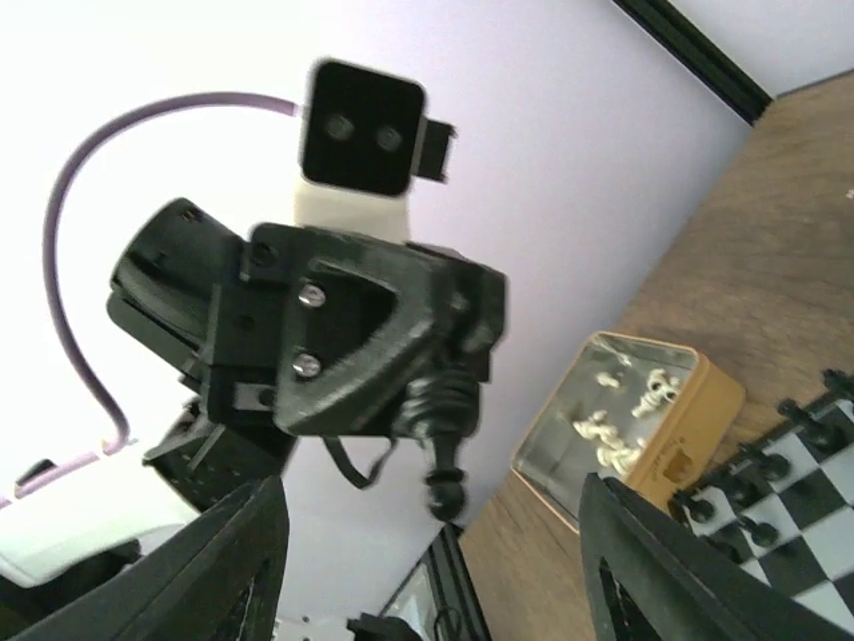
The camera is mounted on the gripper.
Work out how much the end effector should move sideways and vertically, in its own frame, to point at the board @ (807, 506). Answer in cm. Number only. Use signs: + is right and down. +23.3, +16.7
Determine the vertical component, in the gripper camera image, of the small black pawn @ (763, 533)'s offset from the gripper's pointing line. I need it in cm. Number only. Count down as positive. +18.8
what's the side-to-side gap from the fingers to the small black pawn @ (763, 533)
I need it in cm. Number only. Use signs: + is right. +21.0
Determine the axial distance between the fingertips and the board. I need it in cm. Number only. 17.1
